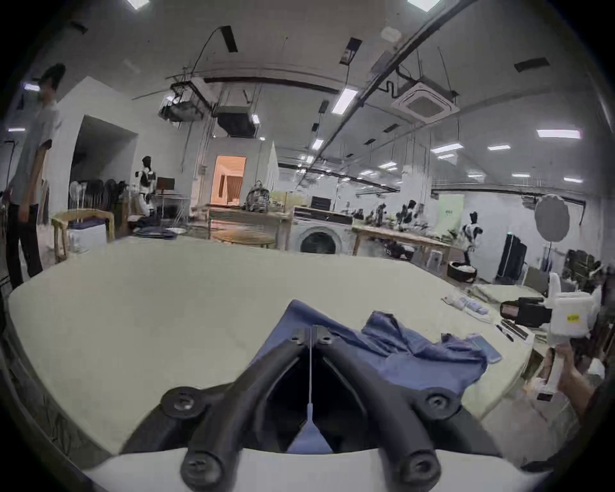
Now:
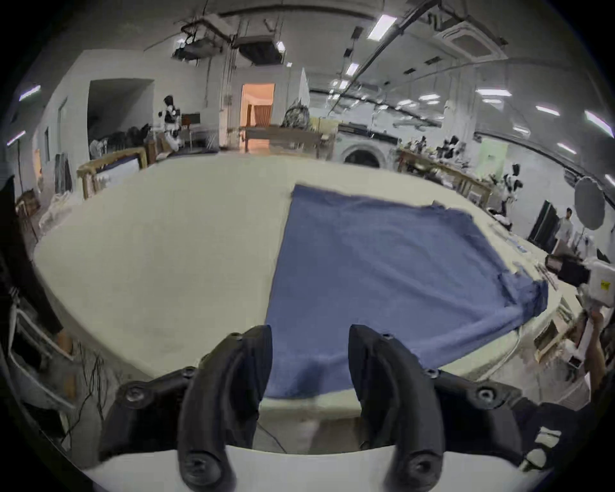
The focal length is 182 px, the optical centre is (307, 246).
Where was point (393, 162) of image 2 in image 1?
[349, 242]
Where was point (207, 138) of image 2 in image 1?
[179, 207]
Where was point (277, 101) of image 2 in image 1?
[248, 174]
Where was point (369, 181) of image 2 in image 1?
[312, 277]
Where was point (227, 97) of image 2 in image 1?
[201, 166]
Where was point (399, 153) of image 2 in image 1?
[355, 231]
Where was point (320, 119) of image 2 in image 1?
[287, 194]
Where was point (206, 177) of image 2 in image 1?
[155, 275]
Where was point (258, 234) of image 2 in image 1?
[184, 357]
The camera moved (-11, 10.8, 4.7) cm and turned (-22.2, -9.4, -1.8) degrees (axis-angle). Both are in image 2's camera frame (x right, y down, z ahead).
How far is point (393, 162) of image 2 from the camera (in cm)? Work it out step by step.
Same point in image 1: (349, 242)
Lens distortion: too large to triangulate
Depth by eye ~ 148.8 cm
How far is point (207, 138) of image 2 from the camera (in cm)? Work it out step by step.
Same point in image 1: (179, 207)
Lens distortion: too large to triangulate
Depth by eye ~ 436.6 cm
